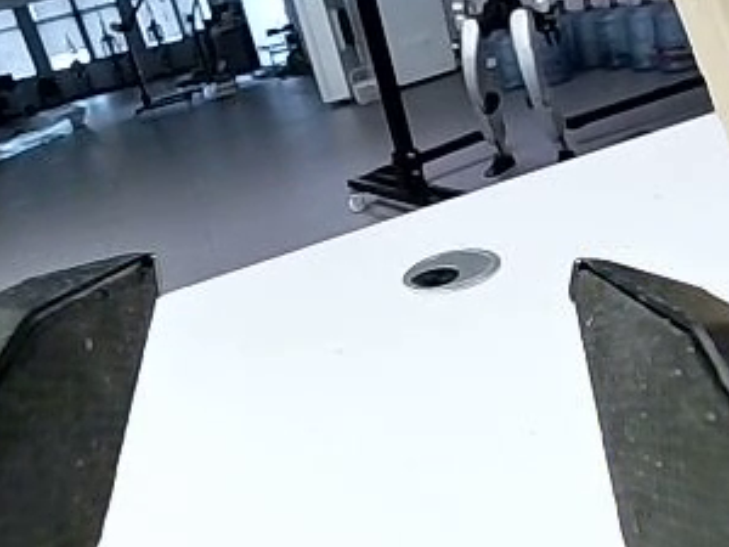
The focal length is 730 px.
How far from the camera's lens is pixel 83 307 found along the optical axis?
80mm

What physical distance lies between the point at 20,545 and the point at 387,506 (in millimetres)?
204

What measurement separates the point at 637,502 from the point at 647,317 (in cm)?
2.0

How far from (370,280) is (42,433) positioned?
373 mm

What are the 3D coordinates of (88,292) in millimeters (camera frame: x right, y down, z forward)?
(-30, 2, 81)

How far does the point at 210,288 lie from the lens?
503 mm

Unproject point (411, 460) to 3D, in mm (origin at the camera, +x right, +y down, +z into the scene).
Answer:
(18, 69, 278)

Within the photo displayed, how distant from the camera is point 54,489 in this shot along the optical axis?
0.240ft

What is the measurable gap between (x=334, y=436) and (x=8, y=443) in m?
0.247

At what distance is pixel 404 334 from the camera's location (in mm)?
372

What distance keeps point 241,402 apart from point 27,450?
287 millimetres

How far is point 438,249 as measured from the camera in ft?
1.507

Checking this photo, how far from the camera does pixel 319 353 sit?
37.6 cm

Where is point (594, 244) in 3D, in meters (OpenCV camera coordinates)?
(0.129, -0.016, 0.409)

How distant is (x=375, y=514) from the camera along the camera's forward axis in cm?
25.8

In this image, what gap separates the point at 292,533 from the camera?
260 millimetres

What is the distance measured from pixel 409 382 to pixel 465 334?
44 millimetres

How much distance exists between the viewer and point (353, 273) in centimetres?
46.2
